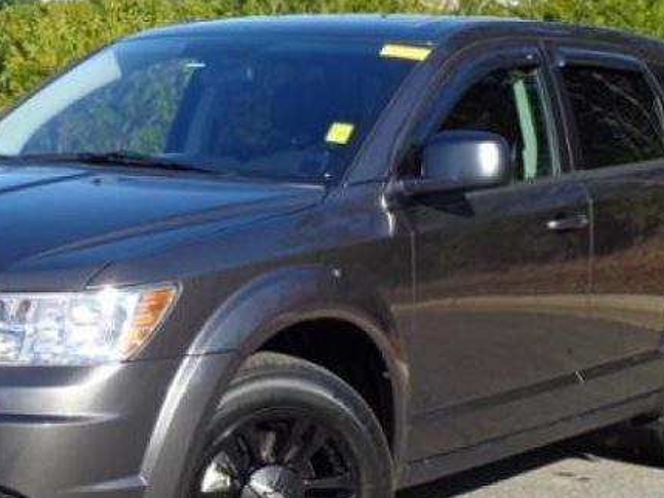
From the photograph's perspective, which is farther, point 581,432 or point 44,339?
point 581,432

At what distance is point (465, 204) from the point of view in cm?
513

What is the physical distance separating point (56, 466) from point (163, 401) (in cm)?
33

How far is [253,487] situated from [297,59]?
1655 millimetres

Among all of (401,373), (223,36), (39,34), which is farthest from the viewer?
(39,34)

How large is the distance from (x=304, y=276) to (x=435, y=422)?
820mm

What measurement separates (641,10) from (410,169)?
6490mm

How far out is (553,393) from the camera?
5.56 meters

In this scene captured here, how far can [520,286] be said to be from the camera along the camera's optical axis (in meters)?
5.33

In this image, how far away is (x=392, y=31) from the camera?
5515mm

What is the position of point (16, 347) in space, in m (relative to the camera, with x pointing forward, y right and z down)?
(3.98, -0.80, 0.25)

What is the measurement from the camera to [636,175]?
608 centimetres

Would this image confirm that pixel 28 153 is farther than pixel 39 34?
No

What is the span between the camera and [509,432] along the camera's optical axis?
17.7ft

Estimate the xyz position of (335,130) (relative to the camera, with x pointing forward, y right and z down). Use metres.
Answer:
(5.09, 0.01, -0.38)

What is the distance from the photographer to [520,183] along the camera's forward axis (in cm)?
548

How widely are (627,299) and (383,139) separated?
1415 mm

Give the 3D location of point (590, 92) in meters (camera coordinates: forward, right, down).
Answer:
(6.03, 0.97, -0.59)

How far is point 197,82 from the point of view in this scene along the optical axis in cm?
552

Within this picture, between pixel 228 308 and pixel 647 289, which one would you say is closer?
pixel 228 308

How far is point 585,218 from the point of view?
568 centimetres

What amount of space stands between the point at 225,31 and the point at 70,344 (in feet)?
6.88

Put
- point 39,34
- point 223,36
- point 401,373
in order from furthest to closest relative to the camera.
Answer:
1. point 39,34
2. point 223,36
3. point 401,373
